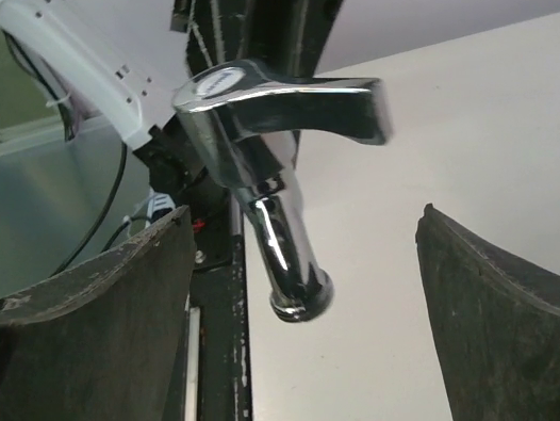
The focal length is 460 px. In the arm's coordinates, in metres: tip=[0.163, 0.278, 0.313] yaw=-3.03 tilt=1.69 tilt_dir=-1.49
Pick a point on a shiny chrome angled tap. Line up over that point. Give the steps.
Shiny chrome angled tap: at (243, 106)
Where the gripper would land: (306, 217)
Offset right in the image ≈ -0.005 m
Offset up in the image ≈ -0.001 m
Image right, in the arm's axes = (cos(yaw), sin(yaw)) = (cos(-3.03), sin(-3.03)) = (-0.994, -0.111)
Image up, in the arm's axes = (-sin(yaw), cos(yaw)) = (0.111, -0.994)
Move = offset right × image right + offset up × image up = -0.005 × (-0.994, -0.111) + (-0.001) × (0.111, -0.994) = (0.005, 0.002) m
Goal = tip + move = (0.163, 0.278) + (0.005, 0.002) = (0.168, 0.280) m
Length of the move = √(0.005² + 0.002²) = 0.005 m
Lined up before the move (within 0.02 m)? 0.005 < 0.02, so yes
